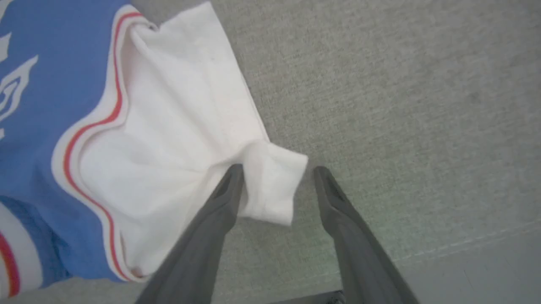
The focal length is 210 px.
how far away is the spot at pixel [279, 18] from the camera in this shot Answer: about 11.3 cm
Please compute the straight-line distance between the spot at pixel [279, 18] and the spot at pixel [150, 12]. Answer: about 7.5 cm
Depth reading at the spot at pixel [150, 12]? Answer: about 11.8 cm
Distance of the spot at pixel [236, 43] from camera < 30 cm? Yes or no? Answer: yes
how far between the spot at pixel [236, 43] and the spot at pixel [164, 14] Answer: about 4.4 cm
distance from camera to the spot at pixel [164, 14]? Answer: about 11.5 cm
